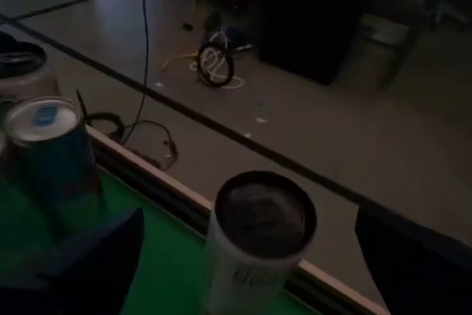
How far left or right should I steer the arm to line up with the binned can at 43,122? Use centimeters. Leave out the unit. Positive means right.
-13.5

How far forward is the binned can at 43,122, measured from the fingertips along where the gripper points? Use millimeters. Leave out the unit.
117

